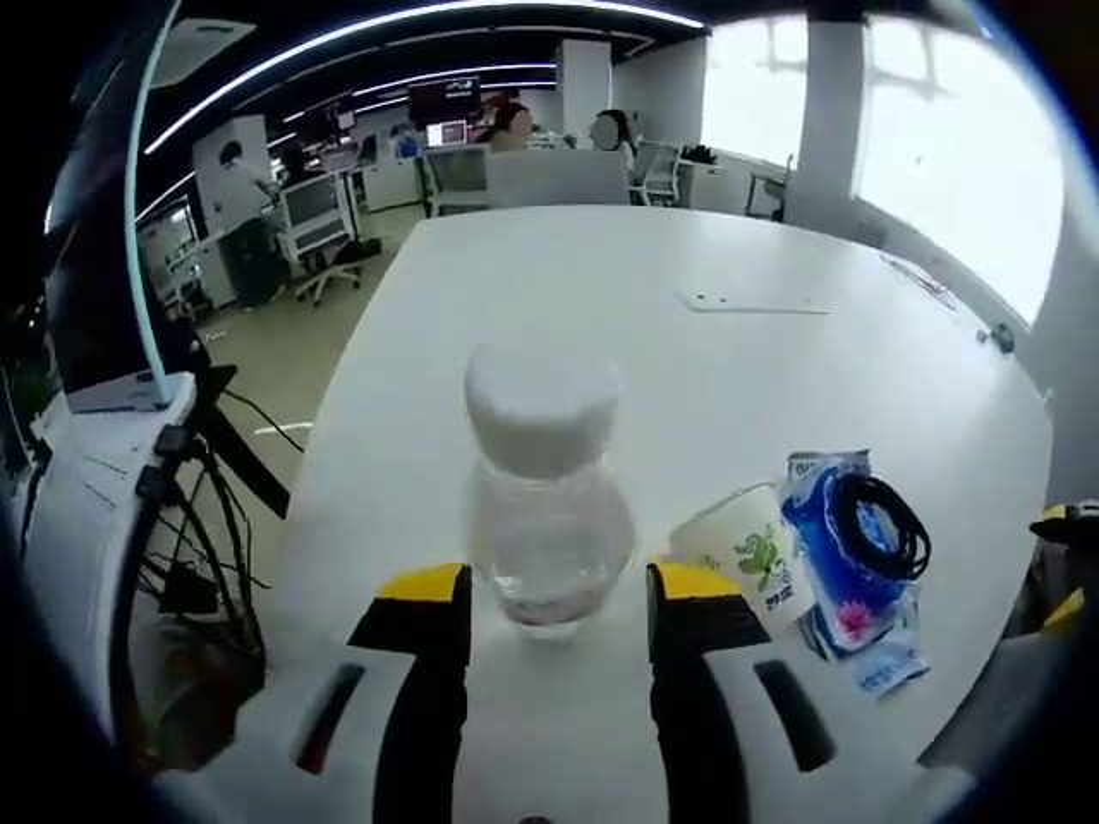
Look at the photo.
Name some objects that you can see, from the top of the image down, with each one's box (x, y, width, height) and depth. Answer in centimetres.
1. computer monitor: [426, 120, 41, 28]; 234.4 cm
2. office chair: [639, 141, 41, 65]; 266.5 cm
3. computer monitor: [285, 175, 53, 52]; 171.5 cm
4. office chair: [295, 239, 86, 68]; 263.6 cm
5. white paper cup: [670, 482, 146, 151]; 16.2 cm

